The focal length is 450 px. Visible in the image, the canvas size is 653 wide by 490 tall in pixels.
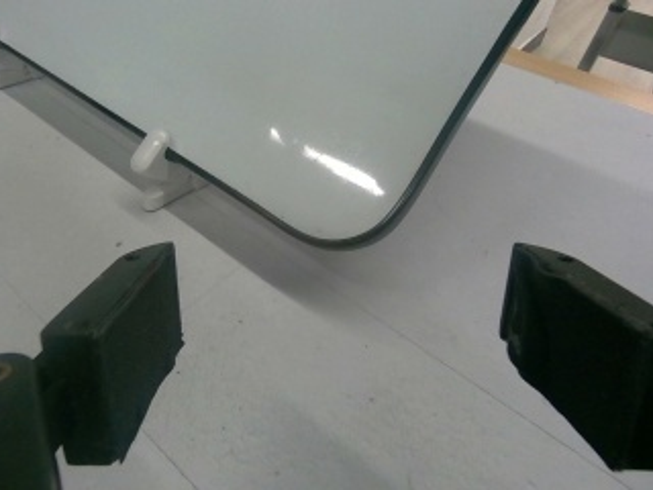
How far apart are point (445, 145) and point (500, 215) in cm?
9.4

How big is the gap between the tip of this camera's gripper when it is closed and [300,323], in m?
0.07

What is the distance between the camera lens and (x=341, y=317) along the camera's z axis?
18.6 centimetres

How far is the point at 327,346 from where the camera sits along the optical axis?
176 millimetres

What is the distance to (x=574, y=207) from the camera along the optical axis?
0.26 meters

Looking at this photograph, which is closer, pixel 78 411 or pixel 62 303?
pixel 78 411

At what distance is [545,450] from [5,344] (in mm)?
201

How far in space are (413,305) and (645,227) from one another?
0.490 ft

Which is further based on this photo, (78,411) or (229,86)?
(229,86)

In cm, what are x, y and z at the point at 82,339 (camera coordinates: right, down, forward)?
(-3.5, 1.4, 6.2)

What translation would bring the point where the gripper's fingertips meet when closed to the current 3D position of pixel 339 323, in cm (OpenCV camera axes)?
(0.3, 2.6, 7.1)

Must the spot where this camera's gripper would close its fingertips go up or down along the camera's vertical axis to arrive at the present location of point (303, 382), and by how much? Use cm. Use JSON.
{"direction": "down", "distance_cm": 4.5}

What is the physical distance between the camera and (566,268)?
0.285 feet

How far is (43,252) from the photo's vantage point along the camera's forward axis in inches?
7.57

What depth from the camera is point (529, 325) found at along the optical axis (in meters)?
0.09

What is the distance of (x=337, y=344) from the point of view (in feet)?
0.58

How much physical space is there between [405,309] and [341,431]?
0.199ft

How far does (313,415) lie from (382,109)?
0.384 ft

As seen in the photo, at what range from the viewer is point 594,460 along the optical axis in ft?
0.52

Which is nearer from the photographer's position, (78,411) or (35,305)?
(78,411)

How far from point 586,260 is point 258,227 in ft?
0.53

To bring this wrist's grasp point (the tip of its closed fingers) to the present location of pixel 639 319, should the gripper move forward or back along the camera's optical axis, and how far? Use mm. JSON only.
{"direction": "back", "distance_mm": 42}

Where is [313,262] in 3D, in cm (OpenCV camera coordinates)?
(-0.6, 0.8, 20.5)

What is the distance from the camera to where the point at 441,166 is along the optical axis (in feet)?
0.89

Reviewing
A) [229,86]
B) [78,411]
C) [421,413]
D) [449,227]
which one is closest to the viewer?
[78,411]

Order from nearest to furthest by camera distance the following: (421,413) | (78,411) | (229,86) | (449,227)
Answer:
(78,411), (421,413), (229,86), (449,227)

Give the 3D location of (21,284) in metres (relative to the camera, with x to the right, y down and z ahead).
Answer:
(-0.129, 0.017, 0.179)
